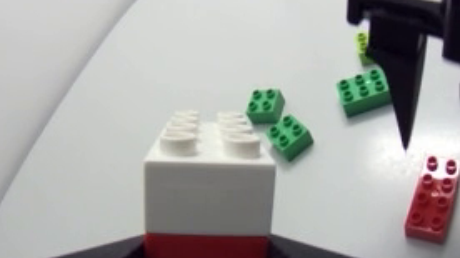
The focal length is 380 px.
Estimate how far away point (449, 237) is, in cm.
22.9
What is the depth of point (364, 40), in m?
0.364
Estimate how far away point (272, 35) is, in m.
0.480
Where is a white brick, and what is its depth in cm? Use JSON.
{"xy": [210, 167], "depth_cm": 9.6}
